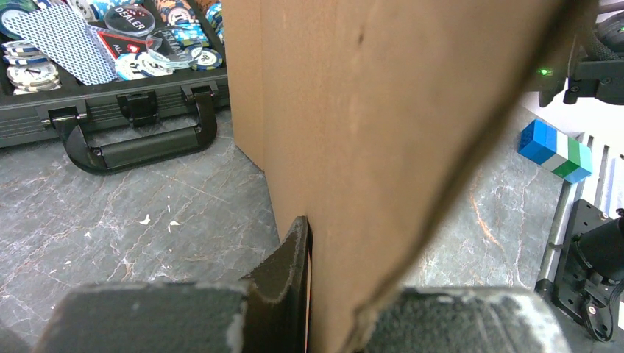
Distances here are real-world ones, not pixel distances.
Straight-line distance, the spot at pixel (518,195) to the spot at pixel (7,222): 0.573 meters.
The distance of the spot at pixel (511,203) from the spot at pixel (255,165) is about 0.347 meters.
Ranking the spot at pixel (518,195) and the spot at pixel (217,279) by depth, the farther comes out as the spot at pixel (518,195).
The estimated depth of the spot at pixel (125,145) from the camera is 0.306 meters.
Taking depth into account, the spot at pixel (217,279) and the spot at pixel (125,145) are 0.157 meters apart.
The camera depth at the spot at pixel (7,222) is 0.264 meters.
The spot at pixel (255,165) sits 0.359 meters from the camera.
